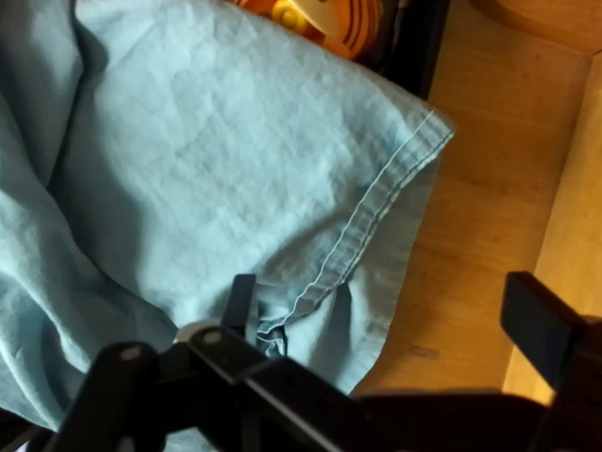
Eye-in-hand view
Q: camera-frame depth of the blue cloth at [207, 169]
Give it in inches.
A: 9.0 inches, roughly.
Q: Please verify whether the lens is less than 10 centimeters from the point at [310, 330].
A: no
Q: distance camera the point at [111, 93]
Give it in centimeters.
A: About 22.7 centimeters from the camera.
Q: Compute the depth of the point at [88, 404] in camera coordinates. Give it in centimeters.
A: Its depth is about 9.0 centimeters.
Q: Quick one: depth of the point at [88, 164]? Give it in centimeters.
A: The camera is 23.4 centimeters from the point at [88, 164].
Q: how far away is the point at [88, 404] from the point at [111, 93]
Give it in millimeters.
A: Somewhere around 177 millimeters.
